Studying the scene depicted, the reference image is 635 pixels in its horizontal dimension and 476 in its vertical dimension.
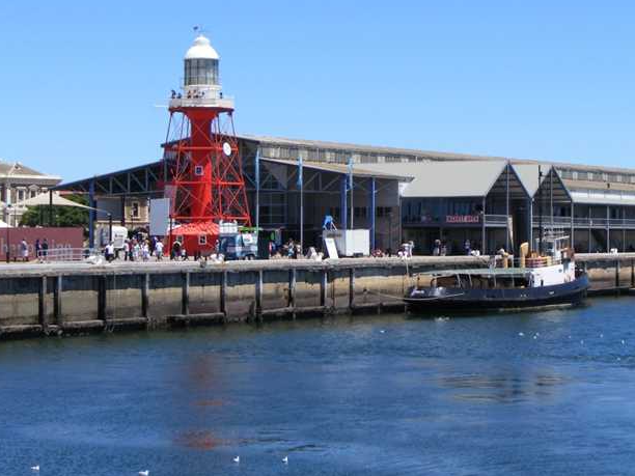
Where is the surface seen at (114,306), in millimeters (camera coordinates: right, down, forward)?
(-10571, 3572, 67788)

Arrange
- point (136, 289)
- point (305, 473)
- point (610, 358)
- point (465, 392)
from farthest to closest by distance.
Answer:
point (136, 289)
point (610, 358)
point (465, 392)
point (305, 473)

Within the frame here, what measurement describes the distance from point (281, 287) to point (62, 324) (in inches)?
680

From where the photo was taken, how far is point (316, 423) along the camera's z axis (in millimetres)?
40199

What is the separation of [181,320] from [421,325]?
13767 mm

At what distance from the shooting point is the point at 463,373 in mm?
51921

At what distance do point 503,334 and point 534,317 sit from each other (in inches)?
462

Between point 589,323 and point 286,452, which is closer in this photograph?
point 286,452

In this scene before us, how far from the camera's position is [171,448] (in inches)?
1440

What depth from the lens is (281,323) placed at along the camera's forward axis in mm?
75522

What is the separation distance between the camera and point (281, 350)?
59.8 meters

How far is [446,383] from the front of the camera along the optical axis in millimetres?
49123

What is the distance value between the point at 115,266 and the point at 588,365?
26616 mm

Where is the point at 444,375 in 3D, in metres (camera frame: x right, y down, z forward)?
(5.03, 5.46, 51.21)

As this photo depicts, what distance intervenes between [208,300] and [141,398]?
2859 cm

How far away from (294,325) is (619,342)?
1915cm

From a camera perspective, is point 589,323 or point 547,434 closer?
point 547,434

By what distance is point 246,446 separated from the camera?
36730 mm

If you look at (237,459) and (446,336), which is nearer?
(237,459)

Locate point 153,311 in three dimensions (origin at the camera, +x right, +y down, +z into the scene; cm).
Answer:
(-885, 397, 6995)

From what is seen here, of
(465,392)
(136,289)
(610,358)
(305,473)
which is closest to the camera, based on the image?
(305,473)

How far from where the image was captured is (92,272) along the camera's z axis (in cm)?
6681

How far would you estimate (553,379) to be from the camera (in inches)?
1989
